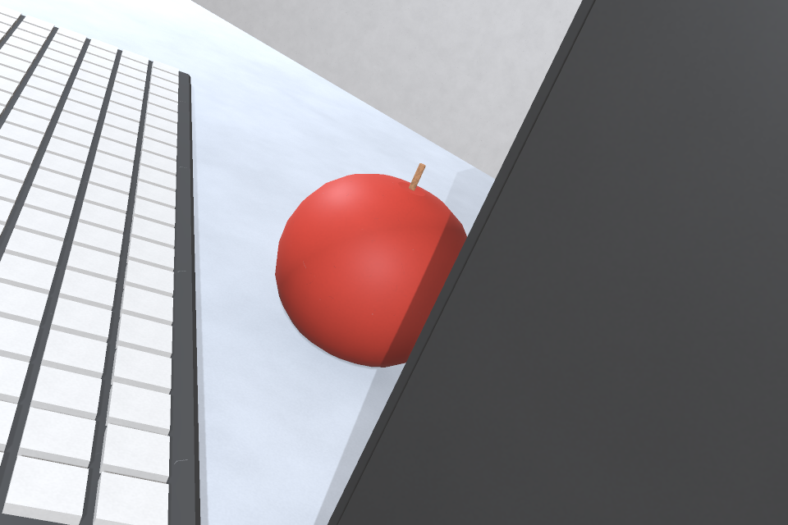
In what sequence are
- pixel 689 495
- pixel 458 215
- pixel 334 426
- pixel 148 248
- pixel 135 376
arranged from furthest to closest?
pixel 458 215, pixel 148 248, pixel 334 426, pixel 135 376, pixel 689 495

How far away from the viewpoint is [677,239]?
138mm

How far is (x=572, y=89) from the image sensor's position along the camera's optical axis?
0.140 m

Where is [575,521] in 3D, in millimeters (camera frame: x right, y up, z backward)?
(31, -44, -153)

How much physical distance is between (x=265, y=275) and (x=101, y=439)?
0.547ft

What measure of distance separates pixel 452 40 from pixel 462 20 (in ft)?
0.290

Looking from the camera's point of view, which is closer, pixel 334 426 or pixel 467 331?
pixel 467 331

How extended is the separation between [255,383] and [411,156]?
1.321 feet

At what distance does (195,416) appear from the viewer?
25.3 cm

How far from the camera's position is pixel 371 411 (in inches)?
12.67

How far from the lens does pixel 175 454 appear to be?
0.765 feet

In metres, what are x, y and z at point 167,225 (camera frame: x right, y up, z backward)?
(-0.089, 0.014, -0.352)

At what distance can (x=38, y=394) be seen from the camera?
0.227m

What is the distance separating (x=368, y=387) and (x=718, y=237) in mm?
215

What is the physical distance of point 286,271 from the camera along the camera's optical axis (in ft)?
1.066

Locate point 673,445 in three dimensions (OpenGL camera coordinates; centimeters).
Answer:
(4.5, -2.9, -14.4)

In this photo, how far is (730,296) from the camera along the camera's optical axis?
136 millimetres

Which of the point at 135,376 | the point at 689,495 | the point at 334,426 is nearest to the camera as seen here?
the point at 689,495

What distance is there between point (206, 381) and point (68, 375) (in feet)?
0.203

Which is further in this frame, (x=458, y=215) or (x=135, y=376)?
(x=458, y=215)

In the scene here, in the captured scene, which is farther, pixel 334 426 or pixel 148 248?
pixel 148 248

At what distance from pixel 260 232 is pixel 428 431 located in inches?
11.01

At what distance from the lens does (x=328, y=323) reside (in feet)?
1.040
